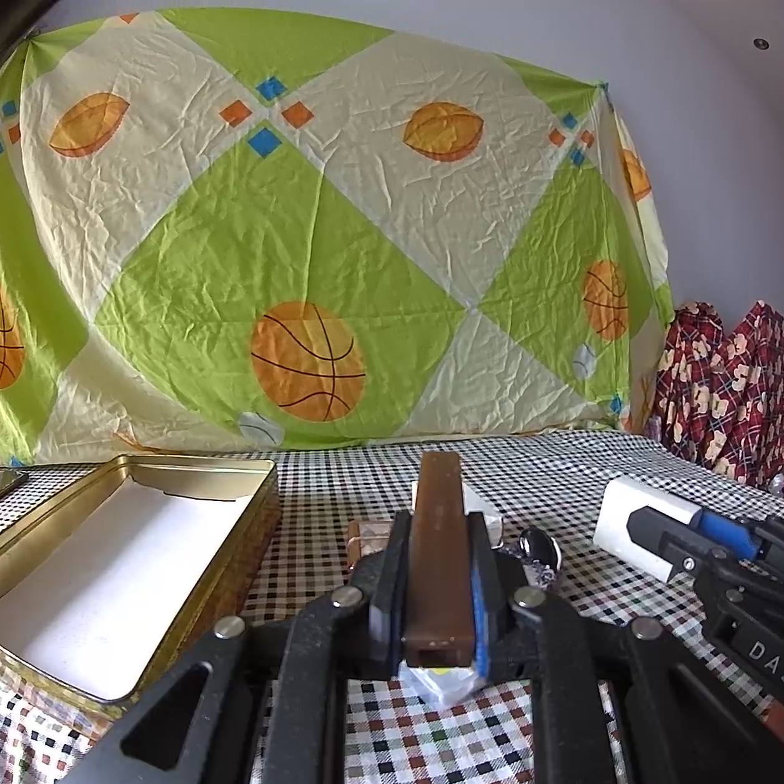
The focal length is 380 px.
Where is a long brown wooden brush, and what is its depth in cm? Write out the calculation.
Pixel: (438, 563)
Edge pixels: (408, 559), (470, 559)
Apparent size = 470 - 408 = 62 px
Real size ≈ 1.6 cm
Distance = focal length × real size / apparent size = 380 × 1.6 / 62 = 9.8 cm
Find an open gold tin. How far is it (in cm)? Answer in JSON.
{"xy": [200, 550], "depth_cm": 25.2}
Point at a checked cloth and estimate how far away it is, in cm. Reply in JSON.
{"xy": [575, 475], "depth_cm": 48.9}
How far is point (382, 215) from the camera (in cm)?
46.4
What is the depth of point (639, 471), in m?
0.51
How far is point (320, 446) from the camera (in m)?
0.53
